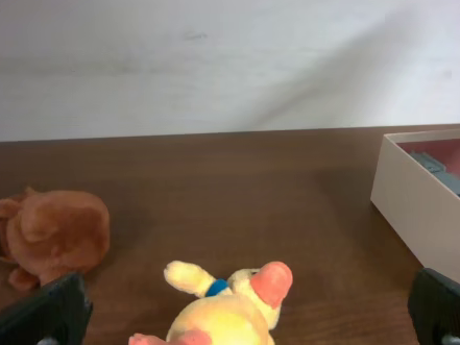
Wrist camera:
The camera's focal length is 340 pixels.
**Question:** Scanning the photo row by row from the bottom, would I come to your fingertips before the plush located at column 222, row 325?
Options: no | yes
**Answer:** no

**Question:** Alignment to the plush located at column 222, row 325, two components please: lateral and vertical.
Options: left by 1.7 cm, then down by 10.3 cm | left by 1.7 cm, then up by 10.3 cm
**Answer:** left by 1.7 cm, then down by 10.3 cm

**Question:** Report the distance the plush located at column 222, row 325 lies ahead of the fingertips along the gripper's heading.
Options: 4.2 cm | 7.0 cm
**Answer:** 7.0 cm

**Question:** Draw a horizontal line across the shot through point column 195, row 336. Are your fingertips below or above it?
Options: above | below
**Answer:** above

